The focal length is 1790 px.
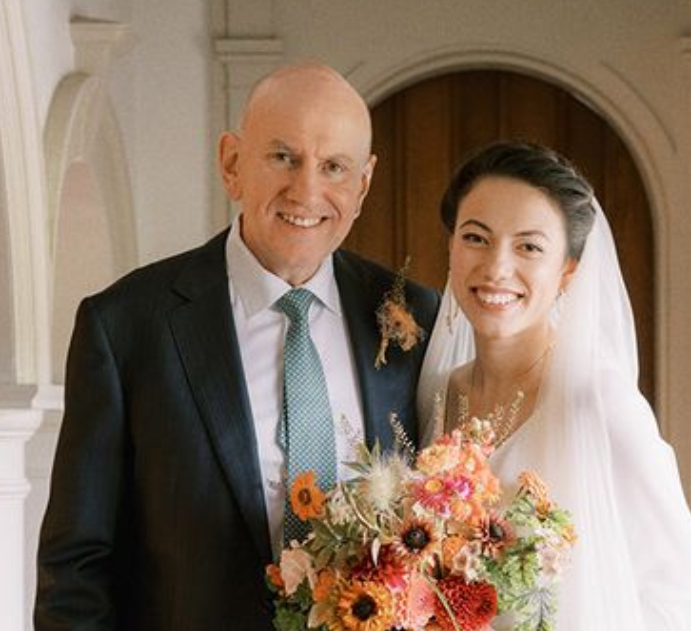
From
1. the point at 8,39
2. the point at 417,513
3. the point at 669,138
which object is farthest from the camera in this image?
the point at 669,138

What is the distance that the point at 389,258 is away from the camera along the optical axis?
5.99 m

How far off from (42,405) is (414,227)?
7.79 ft

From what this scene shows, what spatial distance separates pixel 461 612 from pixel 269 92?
77 cm

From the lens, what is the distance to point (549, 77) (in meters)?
5.90

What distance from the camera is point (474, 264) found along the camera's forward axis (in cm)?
267

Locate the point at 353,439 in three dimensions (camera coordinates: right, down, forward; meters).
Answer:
(0.01, 0.18, 2.56)

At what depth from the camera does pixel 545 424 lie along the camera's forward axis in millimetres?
2664

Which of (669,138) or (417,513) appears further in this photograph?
(669,138)

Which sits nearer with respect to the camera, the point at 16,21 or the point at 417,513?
the point at 417,513

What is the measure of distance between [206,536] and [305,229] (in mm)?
446

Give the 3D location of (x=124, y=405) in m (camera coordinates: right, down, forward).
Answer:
(-0.31, 0.13, 2.56)

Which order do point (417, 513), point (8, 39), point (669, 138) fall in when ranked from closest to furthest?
point (417, 513) → point (8, 39) → point (669, 138)

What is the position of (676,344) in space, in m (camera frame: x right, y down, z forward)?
(1.08, 0.09, 5.82)

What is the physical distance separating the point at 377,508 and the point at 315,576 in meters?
0.12

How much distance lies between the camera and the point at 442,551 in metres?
2.36

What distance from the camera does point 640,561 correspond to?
273cm

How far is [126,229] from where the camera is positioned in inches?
219

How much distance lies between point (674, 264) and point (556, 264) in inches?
127

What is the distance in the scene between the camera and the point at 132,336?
2549 millimetres

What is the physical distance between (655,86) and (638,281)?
0.65 metres

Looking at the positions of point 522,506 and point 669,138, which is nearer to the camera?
point 522,506

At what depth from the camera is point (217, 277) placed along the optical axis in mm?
2600
